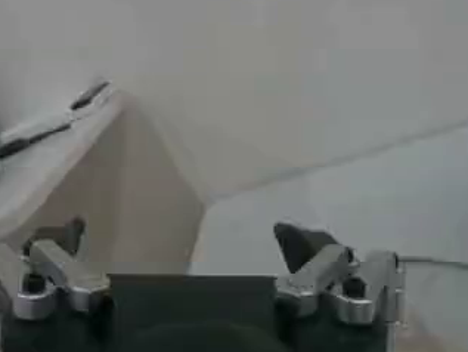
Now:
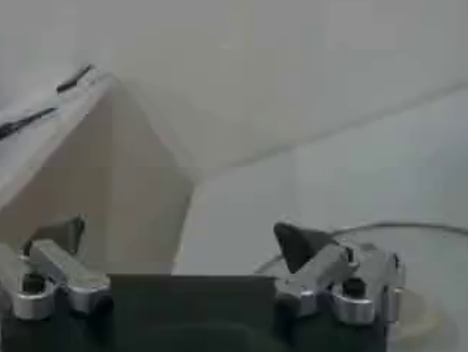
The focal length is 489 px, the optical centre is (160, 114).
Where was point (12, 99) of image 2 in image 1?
[25, 114]
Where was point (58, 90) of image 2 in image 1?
[72, 108]
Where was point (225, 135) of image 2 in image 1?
[237, 157]
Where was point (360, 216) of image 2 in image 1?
[376, 248]
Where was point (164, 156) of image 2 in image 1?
[175, 175]
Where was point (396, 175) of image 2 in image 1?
[412, 207]
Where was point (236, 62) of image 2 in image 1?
[252, 85]
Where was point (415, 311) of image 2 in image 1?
out of view
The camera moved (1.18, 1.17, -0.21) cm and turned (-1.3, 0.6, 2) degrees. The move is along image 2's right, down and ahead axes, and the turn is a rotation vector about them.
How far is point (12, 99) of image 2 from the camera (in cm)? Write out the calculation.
In image 1: (25, 114)
Lens distortion: small
With the camera's turn undone = (25, 114) rotated by (1.3, -0.6, -2) degrees = (19, 108)
Parallax in y = 108 - 99 = 9 px, too small to triangulate
Depth by eye ≈ 76.4 cm
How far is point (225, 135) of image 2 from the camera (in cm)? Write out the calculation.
In image 1: (237, 157)
Lens distortion: small
With the camera's turn undone = (237, 157) rotated by (1.3, -0.6, -2) degrees = (233, 143)
Parallax in x = 233 - 225 = 8 px, too small to triangulate
Depth by eye ≈ 71.3 cm
